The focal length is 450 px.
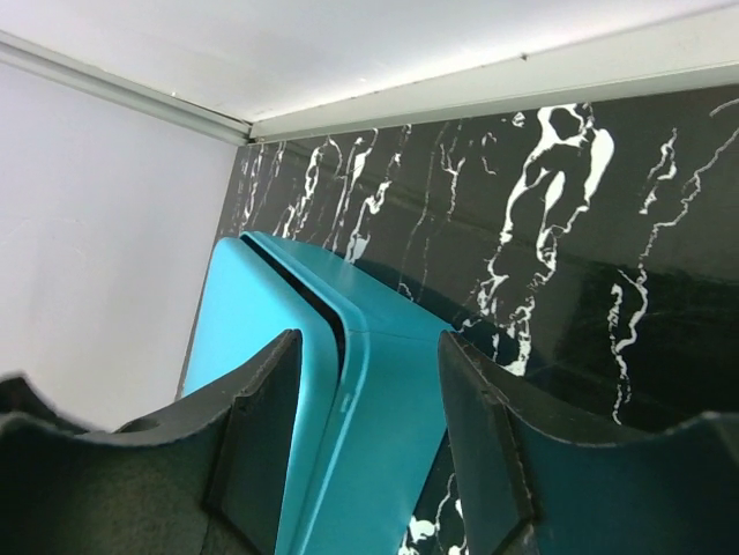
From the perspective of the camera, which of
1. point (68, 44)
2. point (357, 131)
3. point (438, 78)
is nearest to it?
point (438, 78)

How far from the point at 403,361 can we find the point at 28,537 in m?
0.143

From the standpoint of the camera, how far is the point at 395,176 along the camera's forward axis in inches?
10.66

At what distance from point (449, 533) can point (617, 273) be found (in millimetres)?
123

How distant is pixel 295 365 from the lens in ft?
0.448

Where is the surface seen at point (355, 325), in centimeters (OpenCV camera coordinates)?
(-0.7, 1.6, 17.2)

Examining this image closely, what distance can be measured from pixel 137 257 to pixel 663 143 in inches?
24.99

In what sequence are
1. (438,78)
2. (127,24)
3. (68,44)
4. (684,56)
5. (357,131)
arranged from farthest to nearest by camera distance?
(68,44), (127,24), (357,131), (438,78), (684,56)

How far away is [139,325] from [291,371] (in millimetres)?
600

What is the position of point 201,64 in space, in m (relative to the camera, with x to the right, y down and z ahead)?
(-0.153, -0.193, 0.398)

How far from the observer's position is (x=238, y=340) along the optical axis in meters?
0.232

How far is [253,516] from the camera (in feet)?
0.298

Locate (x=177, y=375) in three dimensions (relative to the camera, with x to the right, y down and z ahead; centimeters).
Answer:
(-29.9, 14.1, 68.5)

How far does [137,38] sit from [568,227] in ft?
1.264

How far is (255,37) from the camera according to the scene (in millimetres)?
298

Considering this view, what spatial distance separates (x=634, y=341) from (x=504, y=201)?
81mm

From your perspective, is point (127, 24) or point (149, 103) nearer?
point (127, 24)

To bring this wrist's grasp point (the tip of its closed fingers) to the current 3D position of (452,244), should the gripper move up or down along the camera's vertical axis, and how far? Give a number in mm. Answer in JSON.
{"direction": "up", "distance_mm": 38}

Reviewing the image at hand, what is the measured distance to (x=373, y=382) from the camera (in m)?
0.169

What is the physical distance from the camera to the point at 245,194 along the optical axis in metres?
0.526

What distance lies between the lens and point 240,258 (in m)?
0.253

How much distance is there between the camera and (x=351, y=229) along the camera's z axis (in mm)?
302

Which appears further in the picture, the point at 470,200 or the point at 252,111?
the point at 252,111

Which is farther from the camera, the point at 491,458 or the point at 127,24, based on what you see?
the point at 127,24

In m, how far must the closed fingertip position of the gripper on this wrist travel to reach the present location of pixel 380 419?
0.043

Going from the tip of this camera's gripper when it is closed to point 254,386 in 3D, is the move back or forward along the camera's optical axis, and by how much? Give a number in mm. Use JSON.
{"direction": "back", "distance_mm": 53}

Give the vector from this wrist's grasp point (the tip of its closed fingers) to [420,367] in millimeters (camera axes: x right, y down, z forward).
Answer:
(20, 14, 30)
